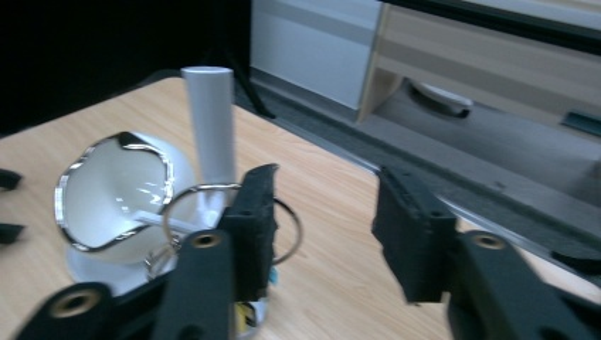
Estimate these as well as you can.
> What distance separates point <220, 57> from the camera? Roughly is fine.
58in
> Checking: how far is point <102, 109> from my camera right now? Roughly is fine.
22in
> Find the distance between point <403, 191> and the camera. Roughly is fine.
3in
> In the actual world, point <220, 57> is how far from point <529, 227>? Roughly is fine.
61in
